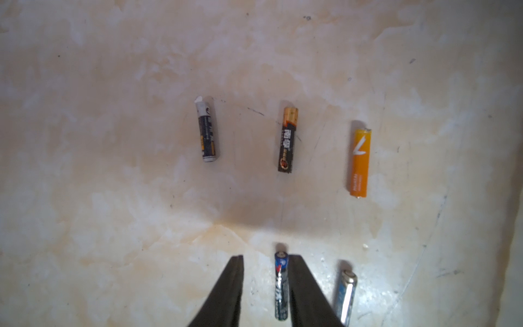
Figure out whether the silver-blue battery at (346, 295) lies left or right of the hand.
Right
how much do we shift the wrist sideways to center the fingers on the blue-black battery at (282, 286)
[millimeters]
Right 13 millimeters
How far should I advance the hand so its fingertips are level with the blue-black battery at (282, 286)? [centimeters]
1.8 centimeters
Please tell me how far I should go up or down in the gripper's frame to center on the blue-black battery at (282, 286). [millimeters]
Down 47 millimeters
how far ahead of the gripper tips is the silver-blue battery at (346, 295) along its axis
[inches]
0.4 inches
